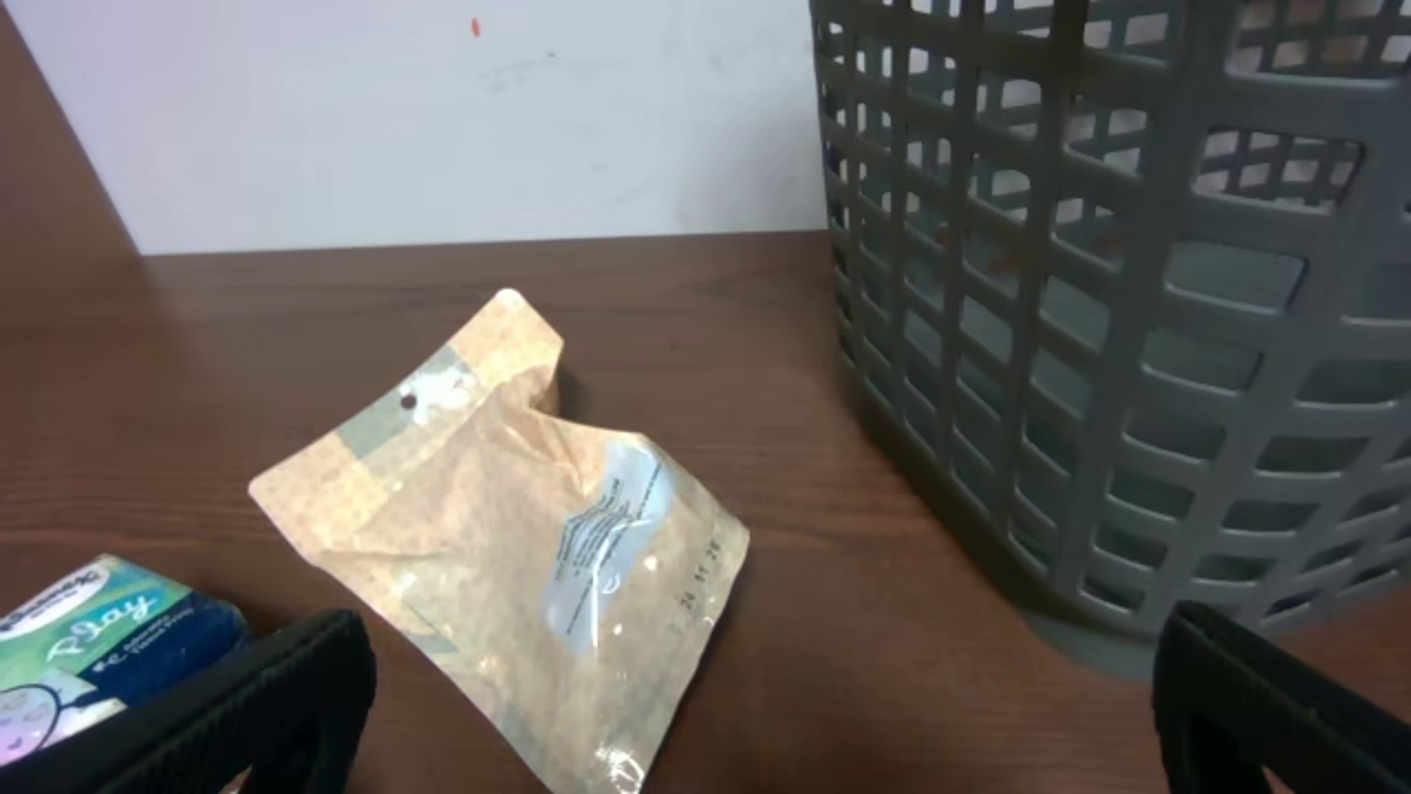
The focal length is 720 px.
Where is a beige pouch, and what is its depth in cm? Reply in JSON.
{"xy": [512, 526], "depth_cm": 28.0}
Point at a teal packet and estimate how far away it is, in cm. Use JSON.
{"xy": [120, 629], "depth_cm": 22.5}
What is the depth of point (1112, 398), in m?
0.185
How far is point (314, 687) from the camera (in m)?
0.078
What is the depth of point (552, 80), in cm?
54.2
